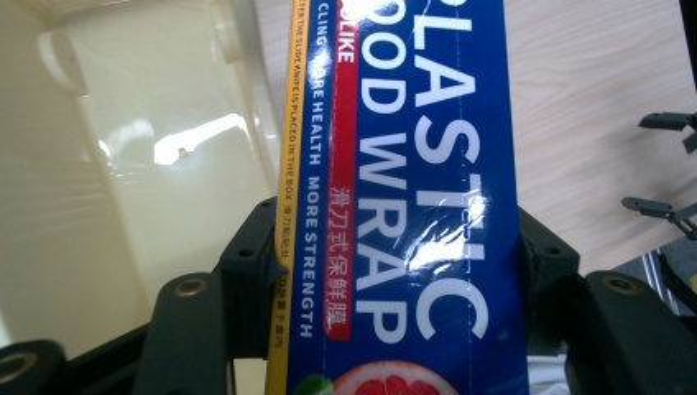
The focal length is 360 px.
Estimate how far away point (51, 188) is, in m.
0.24
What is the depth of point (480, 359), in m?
0.07
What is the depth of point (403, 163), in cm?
8.4
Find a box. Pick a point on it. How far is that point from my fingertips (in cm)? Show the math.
Where the fingertips would meet: at (381, 218), depth ≈ 11.2 cm
Box: at (398, 318), depth ≈ 7.6 cm
Forward = object depth − fingertip depth = 7.6 − 11.2 = -3.6 cm
Right of the fingertips ≈ 0.0 cm
Down from the fingertips ≈ 1.9 cm
Straight-line distance = √(forward² + right² + down²) = √((-3.6)² + 0.0² + 1.9²) = 4.1 cm
